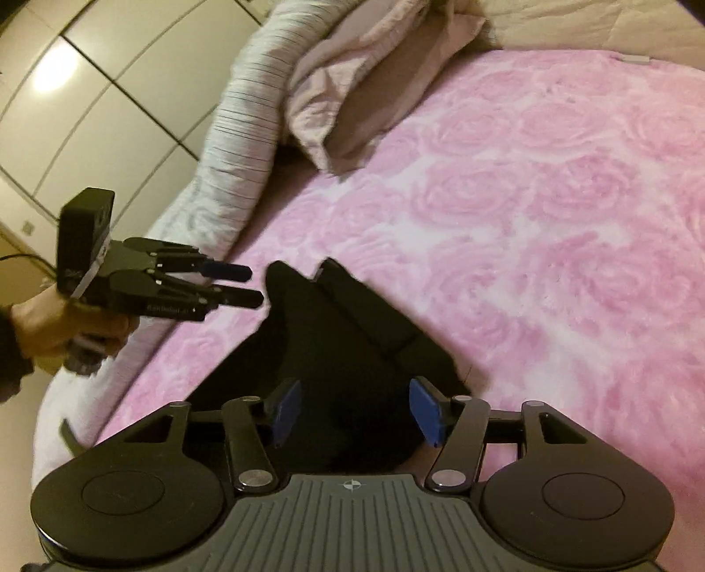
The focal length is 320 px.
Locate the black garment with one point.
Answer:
(352, 343)

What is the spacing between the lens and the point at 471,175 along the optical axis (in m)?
0.306

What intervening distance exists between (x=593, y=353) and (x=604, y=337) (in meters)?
0.013

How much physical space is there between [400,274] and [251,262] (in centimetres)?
29.2

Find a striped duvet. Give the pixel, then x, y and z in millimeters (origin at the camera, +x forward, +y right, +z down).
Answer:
(247, 115), at (451, -157, -307)

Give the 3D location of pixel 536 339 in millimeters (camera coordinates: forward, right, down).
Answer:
(186, 124, 23)

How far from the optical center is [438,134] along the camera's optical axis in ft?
1.277

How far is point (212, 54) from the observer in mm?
1243

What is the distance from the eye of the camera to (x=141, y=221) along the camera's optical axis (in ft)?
5.187

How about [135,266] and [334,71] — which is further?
[334,71]

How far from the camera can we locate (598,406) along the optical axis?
0.454 feet

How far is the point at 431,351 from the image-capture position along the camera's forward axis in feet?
0.681

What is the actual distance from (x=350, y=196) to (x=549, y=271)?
0.982 ft

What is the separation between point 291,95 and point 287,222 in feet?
0.706

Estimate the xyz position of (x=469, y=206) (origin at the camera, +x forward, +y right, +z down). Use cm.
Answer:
(28.5, 11.9, -9.3)

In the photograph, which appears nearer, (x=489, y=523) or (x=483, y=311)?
(x=489, y=523)

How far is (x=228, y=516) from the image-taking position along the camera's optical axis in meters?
0.045

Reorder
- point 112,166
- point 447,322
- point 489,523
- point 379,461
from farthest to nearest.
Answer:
point 112,166 > point 447,322 > point 379,461 > point 489,523

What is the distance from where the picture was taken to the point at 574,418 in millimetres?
145
